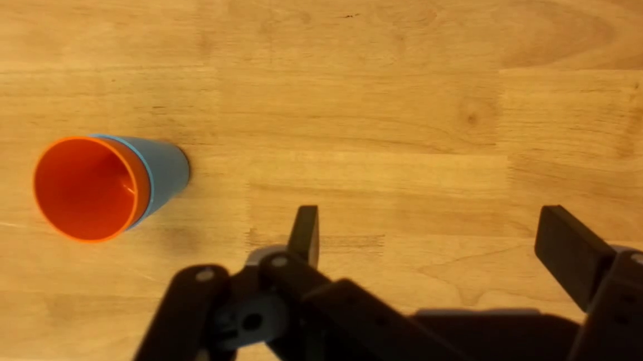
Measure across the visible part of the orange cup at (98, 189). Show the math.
True size ≈ 8.5 cm
Edges: (34, 189), (150, 189)
Size in pixels = 150 - 34 = 116 px
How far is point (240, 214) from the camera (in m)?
0.395
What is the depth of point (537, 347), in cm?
8.5
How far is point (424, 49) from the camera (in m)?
0.357
